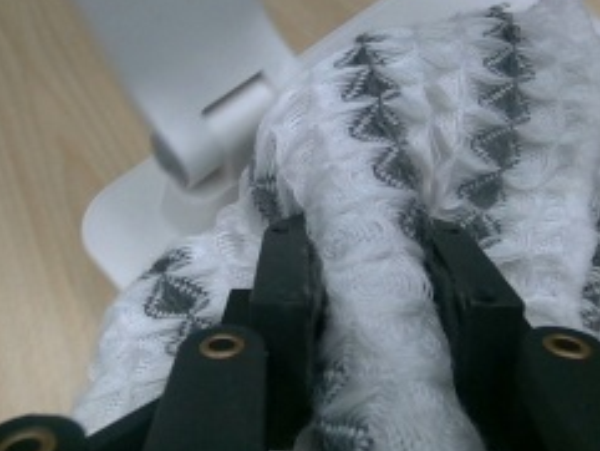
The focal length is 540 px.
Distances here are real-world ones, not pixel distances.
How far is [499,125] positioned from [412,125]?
0.059 ft

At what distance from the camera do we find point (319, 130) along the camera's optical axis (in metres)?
0.098

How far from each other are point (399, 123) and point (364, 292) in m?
0.035

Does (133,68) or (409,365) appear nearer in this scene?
(409,365)

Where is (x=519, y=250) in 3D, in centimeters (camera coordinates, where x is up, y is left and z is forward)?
(-0.4, -3.9, 9.6)

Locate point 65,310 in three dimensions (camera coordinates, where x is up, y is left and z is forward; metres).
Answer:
(-0.023, 0.063, 0.147)

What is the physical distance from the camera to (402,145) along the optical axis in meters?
0.096

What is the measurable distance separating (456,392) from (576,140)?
0.060m

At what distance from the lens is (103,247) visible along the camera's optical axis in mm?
158

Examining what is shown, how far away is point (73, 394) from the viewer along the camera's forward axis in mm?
134

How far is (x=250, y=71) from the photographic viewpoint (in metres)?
0.110

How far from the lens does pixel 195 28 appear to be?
0.113 metres

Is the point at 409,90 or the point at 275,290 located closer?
the point at 275,290

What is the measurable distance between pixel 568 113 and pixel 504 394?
0.064 m

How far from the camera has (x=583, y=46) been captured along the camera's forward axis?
0.400 feet

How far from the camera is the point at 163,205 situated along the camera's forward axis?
165 millimetres
